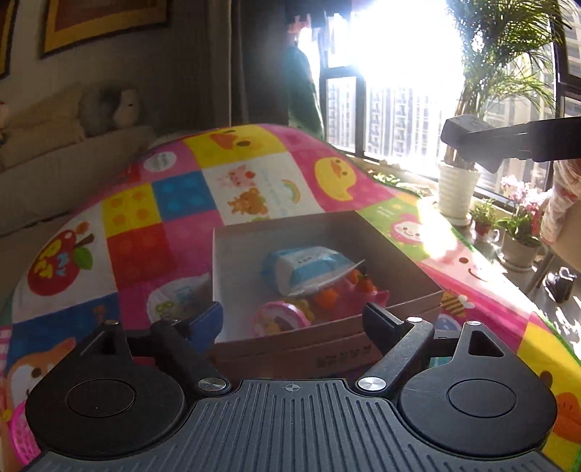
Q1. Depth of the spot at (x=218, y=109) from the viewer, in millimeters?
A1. 789 mm

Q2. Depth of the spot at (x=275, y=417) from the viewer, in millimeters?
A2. 50 mm

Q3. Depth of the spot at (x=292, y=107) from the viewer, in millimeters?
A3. 1417 mm

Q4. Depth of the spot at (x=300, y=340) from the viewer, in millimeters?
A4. 185 mm

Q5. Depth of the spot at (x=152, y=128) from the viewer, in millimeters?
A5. 963 mm

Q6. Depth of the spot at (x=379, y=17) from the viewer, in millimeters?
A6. 1754 mm

